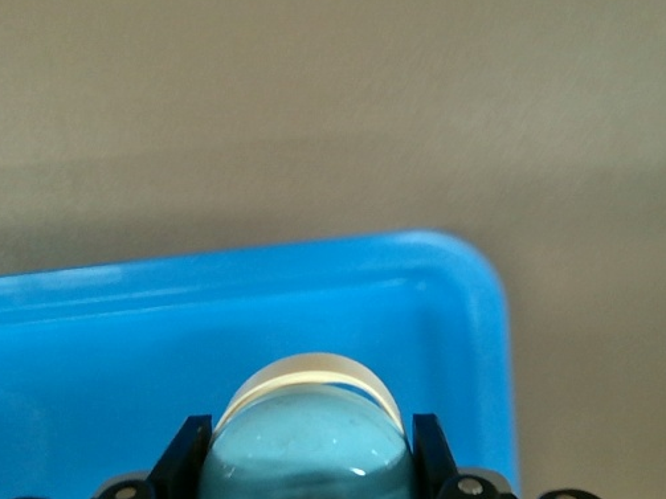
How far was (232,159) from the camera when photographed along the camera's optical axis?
0.221m

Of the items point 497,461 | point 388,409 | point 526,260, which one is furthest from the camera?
point 526,260

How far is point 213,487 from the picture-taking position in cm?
12.9

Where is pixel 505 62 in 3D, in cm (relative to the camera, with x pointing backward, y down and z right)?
(-21.8, -8.0, 7.4)

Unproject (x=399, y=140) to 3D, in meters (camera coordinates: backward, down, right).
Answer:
(-0.221, -0.047, 0.029)

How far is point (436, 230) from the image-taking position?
22.6 centimetres

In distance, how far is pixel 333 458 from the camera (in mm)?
126

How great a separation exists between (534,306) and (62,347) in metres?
0.212

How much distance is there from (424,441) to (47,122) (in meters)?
0.197

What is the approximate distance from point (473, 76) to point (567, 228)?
3.14 inches

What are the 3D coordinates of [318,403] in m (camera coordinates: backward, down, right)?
(-0.136, 0.041, -0.004)

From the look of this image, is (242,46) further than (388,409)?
Yes

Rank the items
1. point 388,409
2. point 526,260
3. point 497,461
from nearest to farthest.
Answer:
point 388,409 < point 497,461 < point 526,260

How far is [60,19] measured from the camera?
8.37 inches

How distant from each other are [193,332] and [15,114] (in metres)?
0.119

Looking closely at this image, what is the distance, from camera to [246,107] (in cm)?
21.9

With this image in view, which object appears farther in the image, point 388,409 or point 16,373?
point 16,373

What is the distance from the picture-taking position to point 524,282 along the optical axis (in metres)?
0.230

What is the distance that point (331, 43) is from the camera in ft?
0.708

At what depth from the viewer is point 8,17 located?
0.212 m

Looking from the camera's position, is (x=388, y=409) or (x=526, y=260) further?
(x=526, y=260)

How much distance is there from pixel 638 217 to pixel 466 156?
84mm

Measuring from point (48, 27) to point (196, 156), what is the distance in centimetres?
8.0
